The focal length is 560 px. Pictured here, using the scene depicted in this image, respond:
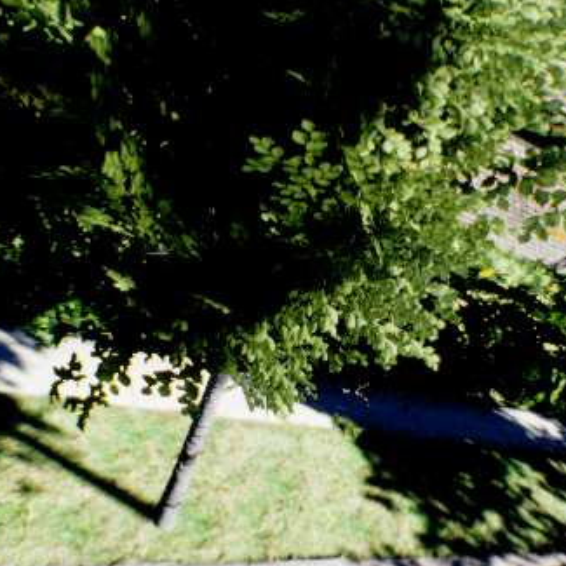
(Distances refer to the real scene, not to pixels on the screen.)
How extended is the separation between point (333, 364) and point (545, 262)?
11488 millimetres

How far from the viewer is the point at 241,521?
4.85 meters

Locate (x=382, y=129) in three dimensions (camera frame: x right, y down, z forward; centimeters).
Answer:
(44, -63, 242)

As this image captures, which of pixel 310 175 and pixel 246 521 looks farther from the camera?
pixel 246 521

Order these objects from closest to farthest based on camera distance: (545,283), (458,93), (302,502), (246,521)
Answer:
(458,93)
(246,521)
(302,502)
(545,283)

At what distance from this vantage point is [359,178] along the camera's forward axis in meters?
2.04

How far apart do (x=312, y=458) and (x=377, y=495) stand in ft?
2.69

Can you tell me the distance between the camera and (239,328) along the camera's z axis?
2894mm

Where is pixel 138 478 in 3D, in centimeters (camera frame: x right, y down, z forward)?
(-125, 176, 492)

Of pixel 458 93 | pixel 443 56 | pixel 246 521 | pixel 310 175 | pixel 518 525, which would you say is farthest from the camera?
pixel 518 525

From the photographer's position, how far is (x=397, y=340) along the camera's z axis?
220 centimetres

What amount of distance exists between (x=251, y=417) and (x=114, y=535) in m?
2.32

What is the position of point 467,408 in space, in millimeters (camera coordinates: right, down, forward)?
(3073, 2102, 8739)

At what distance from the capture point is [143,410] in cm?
580

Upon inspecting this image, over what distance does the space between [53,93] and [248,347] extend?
4.97m

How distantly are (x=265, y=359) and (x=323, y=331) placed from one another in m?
0.34

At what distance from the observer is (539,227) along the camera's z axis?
9.70 ft

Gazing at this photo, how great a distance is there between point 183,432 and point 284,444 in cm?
114

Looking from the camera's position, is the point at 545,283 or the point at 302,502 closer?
the point at 302,502

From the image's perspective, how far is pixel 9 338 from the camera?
6.10m

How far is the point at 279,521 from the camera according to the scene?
16.4 ft

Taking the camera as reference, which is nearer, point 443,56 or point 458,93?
point 443,56

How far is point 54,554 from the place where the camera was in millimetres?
3987
